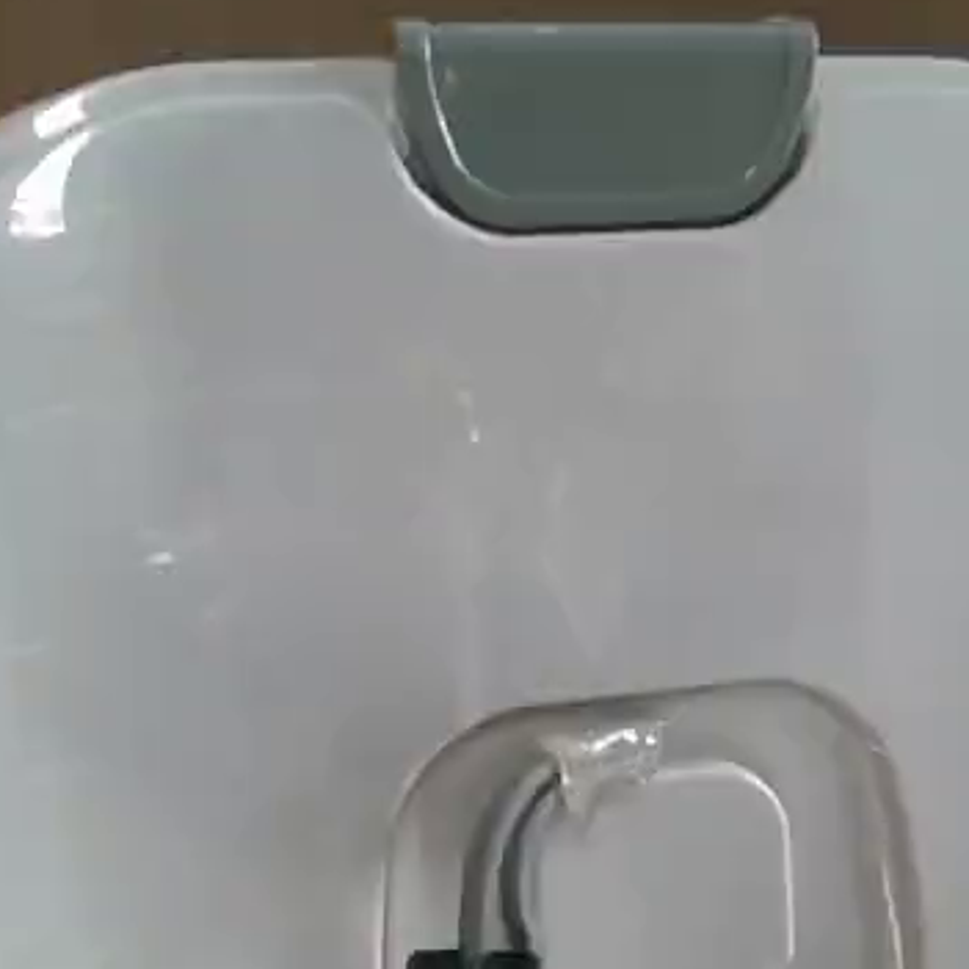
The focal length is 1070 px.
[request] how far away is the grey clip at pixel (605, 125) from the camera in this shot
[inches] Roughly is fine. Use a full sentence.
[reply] The camera is separated from the grey clip at pixel (605, 125) by 6 in.
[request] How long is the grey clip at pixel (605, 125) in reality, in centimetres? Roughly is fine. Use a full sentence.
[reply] The longest visible dimension of the grey clip at pixel (605, 125) is 6 cm.
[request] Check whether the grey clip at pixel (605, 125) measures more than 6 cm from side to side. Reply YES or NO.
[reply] NO
